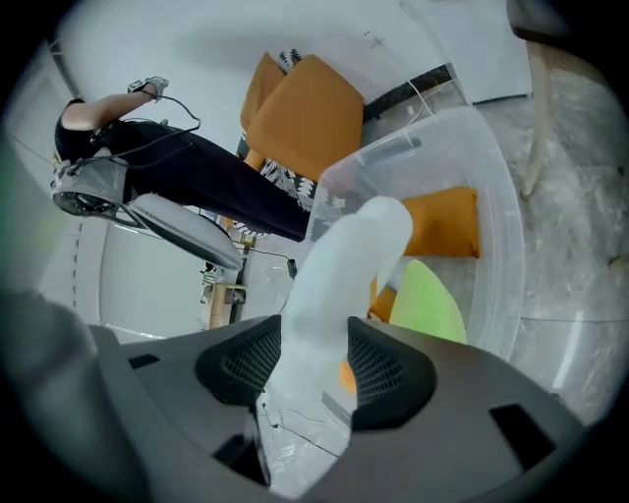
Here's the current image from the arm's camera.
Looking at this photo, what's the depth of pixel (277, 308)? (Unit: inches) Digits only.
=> 43.3
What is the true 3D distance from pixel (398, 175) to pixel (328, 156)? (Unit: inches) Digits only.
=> 9.3
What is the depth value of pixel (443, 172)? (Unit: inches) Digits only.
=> 11.0
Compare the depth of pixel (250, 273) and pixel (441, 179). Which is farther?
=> pixel (250, 273)
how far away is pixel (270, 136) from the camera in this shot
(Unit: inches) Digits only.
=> 13.6
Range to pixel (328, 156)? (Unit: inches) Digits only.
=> 17.9
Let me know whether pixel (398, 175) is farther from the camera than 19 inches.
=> No
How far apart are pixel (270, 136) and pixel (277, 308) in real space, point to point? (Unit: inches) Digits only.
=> 43.7
